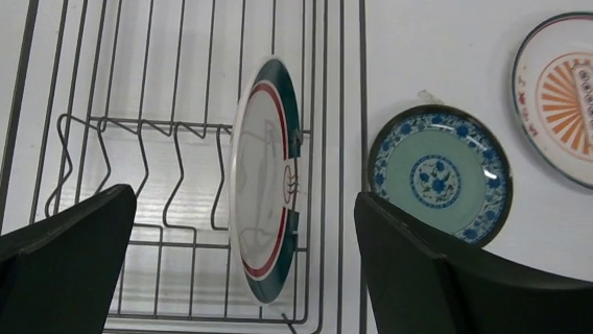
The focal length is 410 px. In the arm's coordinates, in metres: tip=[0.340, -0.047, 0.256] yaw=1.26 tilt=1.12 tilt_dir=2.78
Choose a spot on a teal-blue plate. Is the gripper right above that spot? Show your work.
Teal-blue plate: pixel (439, 163)
Spot straight below the gripper: (233, 213)
Gap right in the image ≈ 0.214 m
Gap up in the image ≈ 0.067 m
Image right, in the arm's axes = (cos(yaw), sin(yaw)) = (cos(1.26), sin(1.26)) = (0.306, 0.952)
Image up, in the arm's axes = (-sin(yaw), cos(yaw)) = (-0.952, 0.306)
Move = gap right × image right + gap up × image up = 0.214 × (0.306, 0.952) + 0.067 × (-0.952, 0.306) = (0.002, 0.224) m
New position = tip + move = (0.340, -0.047) + (0.002, 0.224) = (0.342, 0.177) m
Length of the move = √(0.002² + 0.224²) = 0.224 m
Lined up (within 0.02 m)? 0.224 ≥ 0.02, so no
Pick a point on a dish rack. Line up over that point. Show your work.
Dish rack: pixel (160, 1)
Spot straight below the gripper: (233, 213)
Gap right in the image ≈ -0.075 m
Gap up in the image ≈ 0.230 m
Image right, in the arm's axes = (cos(yaw), sin(yaw)) = (cos(1.26), sin(1.26)) = (0.306, 0.952)
Image up, in the arm's axes = (-sin(yaw), cos(yaw)) = (-0.952, 0.306)
Move = gap right × image right + gap up × image up = -0.075 × (0.306, 0.952) + 0.230 × (-0.952, 0.306) = (-0.242, -0.001) m
New position = tip + move = (0.340, -0.047) + (-0.242, -0.001) = (0.098, -0.048) m
Length of the move = √((-0.242)² + (-0.001)²) = 0.242 m
Lined up before the move (within 0.02 m)? 0.242 ≥ 0.02, so no
